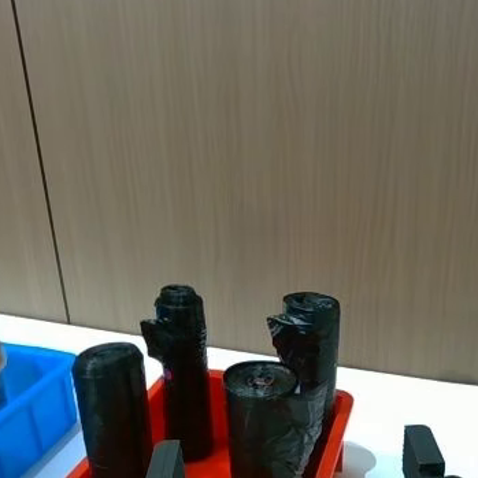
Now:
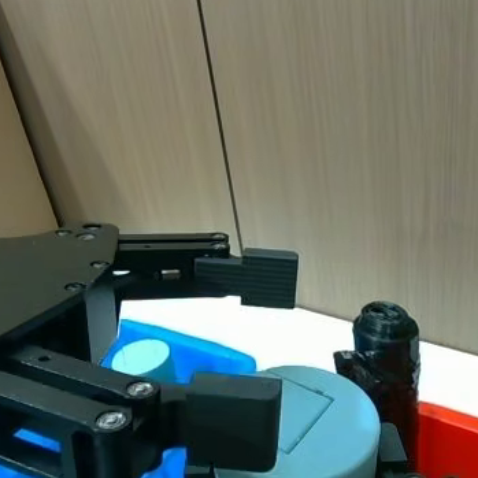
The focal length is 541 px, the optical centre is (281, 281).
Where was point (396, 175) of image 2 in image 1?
[193, 211]
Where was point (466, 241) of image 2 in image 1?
[248, 260]
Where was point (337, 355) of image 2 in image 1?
[143, 323]
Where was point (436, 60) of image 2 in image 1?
[217, 124]
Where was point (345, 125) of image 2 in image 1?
[152, 171]
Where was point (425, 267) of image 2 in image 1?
[219, 284]
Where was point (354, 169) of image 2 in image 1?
[160, 206]
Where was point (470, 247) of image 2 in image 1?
[251, 264]
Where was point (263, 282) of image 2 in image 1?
moved
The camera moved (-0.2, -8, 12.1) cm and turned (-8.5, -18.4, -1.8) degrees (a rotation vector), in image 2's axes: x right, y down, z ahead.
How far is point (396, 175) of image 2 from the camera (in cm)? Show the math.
Match in image 1: (193, 211)
Lens distortion: small
Corrected for the turn = (193, 211) rotated by (8.5, 18.4, 1.8) degrees = (372, 126)
Parallax in y = 126 - 175 = -49 px
Pixels from centre = 126 - 281 = -155 px
Depth = (focal length * move down - pixels from centre * move ahead) / parallax = (541 * (-8) - (-155) * 12.1) / (-49) = (-4328 - (-1875.5)) / (-49) = -2452.5 / (-49) = 50.1 cm
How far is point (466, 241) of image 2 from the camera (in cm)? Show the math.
Match in image 1: (248, 260)
Lens distortion: small
Corrected for the turn = (248, 260) rotated by (8.5, 18.4, 1.8) degrees = (428, 178)
Parallax in y = 178 - 241 = -63 px
Pixels from centre = 178 - 281 = -103 px
Depth = (focal length * move down - pixels from centre * move ahead) / parallax = (541 * (-8) - (-103) * 12.1) / (-63) = (-4328 - (-1246.3)) / (-63) = -3081.7 / (-63) = 48.9 cm
